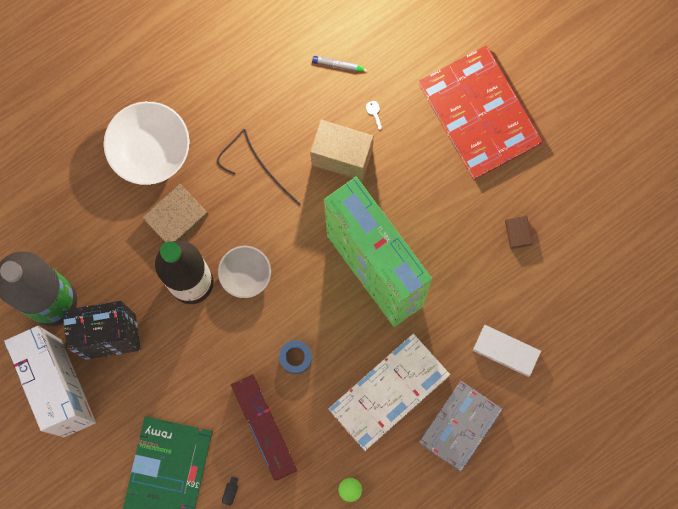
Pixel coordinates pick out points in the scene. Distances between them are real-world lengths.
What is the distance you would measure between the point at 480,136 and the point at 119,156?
0.625m

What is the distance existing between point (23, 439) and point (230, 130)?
2.089ft

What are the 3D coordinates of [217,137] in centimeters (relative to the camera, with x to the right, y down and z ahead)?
(-21.3, -20.4, 256.4)

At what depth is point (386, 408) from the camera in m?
2.439

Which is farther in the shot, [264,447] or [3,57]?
[3,57]

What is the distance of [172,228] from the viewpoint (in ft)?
8.239

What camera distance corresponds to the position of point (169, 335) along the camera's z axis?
2.504 m

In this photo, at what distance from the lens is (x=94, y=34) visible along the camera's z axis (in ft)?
8.529

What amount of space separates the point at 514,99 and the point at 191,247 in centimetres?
63.9

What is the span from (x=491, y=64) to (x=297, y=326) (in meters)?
0.569

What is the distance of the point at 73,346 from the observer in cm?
233.8

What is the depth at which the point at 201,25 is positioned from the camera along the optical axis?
260.1 cm

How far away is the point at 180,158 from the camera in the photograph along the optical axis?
253.5 cm

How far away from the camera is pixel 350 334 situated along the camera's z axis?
2501 mm

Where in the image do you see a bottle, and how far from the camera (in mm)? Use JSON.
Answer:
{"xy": [184, 271], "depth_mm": 2299}

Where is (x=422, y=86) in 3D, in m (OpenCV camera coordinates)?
(0.145, -0.293, 2.557)

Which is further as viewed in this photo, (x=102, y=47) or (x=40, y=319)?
(x=102, y=47)

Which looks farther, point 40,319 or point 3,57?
point 3,57
